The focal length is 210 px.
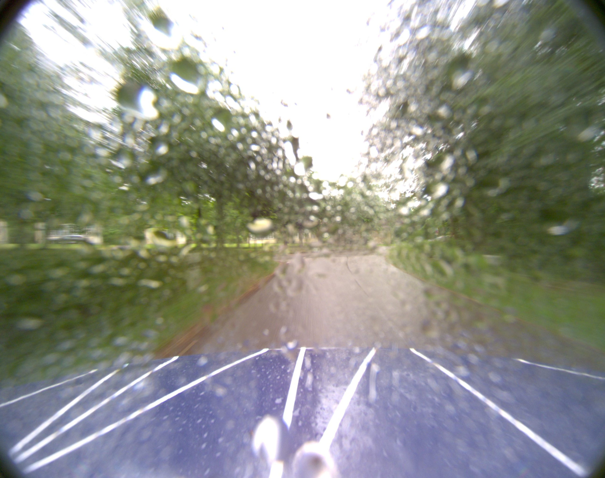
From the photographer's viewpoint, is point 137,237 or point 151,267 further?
point 137,237

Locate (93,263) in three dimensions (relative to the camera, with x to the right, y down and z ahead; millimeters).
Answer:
(-6091, 641, 6156)

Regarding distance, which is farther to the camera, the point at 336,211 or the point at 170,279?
the point at 336,211

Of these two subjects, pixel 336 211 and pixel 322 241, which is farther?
pixel 322 241

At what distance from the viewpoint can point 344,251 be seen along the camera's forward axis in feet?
116

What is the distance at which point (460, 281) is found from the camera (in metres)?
6.89

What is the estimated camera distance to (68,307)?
428 centimetres

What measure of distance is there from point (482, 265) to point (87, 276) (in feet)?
46.3

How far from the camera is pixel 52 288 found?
359cm

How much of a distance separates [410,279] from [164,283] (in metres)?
9.30

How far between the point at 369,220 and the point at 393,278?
35770 mm

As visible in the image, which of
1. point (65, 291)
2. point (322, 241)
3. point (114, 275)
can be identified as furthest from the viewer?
point (322, 241)

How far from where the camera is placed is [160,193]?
1155 centimetres

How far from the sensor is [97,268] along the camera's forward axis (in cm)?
508

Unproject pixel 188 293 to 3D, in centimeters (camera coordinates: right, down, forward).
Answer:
(-329, 147, 605)

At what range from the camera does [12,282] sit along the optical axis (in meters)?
3.70

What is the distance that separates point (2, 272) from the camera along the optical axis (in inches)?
171

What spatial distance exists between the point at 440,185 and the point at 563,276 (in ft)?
21.0

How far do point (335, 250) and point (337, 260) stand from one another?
17.5 m

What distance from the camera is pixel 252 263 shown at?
1150cm

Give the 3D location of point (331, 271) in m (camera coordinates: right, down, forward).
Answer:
(1.64, 1.75, 12.51)

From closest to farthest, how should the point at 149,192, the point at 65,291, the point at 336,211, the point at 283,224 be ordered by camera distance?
the point at 65,291 → the point at 149,192 → the point at 283,224 → the point at 336,211

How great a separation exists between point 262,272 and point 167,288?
4.45 m
